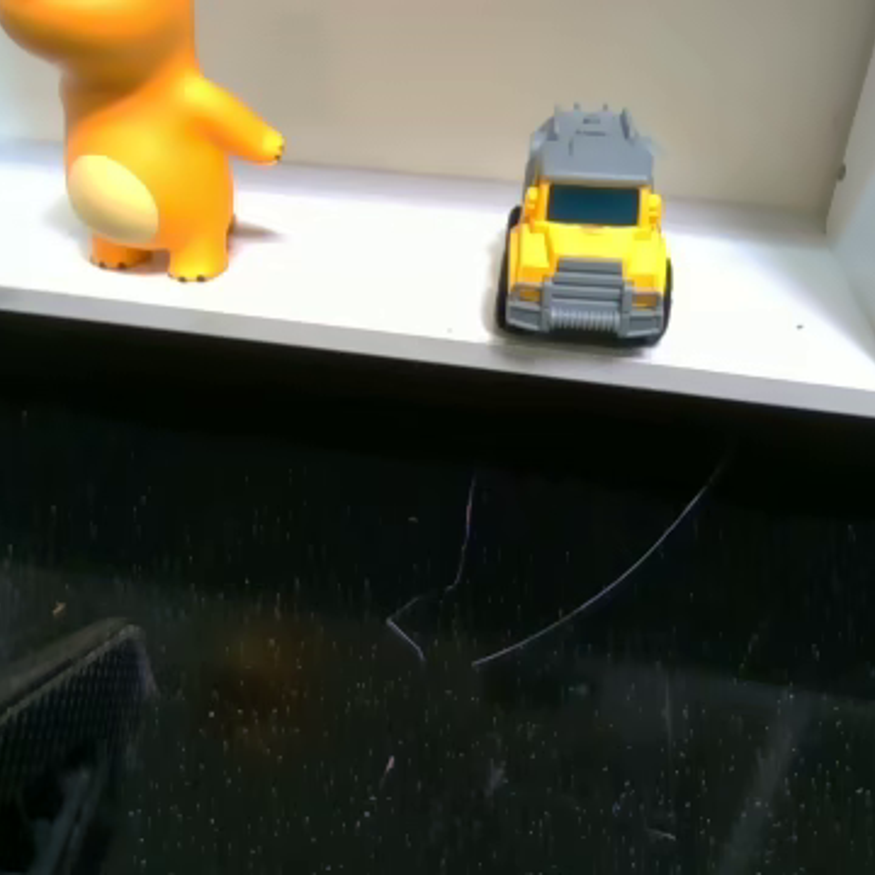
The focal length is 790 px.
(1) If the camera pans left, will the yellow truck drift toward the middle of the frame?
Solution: no
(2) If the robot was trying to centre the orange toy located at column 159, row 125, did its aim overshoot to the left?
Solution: no
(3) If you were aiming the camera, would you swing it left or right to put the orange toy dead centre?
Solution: left
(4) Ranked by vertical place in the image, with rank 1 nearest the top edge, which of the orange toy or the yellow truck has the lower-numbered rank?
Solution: the orange toy
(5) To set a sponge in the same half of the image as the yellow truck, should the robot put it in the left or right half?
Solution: right
